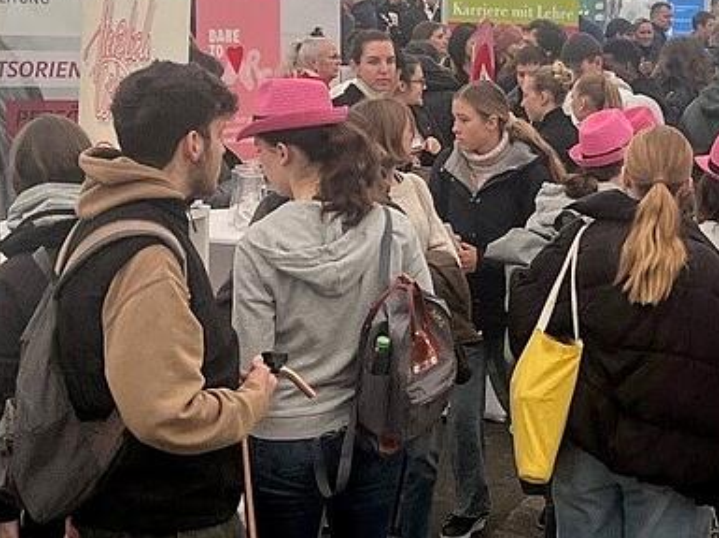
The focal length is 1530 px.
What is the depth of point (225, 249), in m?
4.71
